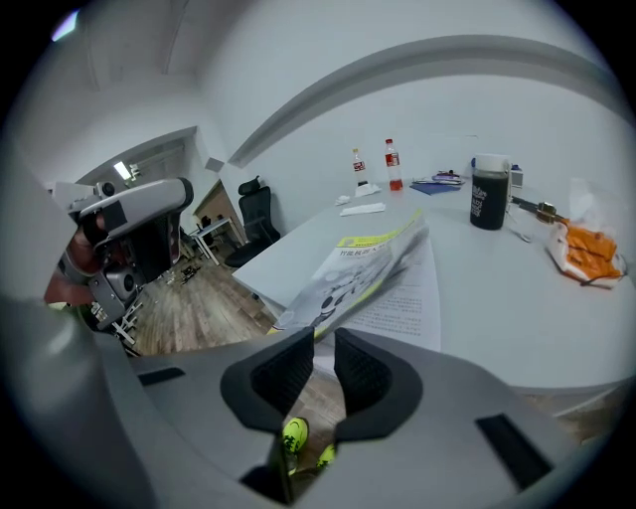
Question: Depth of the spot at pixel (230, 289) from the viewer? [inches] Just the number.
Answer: 74.5

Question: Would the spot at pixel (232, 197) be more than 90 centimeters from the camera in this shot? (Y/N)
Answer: Y.

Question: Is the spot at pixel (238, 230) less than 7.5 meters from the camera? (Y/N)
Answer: Y.

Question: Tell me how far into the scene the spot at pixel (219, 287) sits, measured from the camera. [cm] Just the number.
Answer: 203.8

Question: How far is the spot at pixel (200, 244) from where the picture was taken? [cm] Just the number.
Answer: 330.1

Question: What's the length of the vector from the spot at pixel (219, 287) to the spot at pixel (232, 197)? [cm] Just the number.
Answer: 139.5

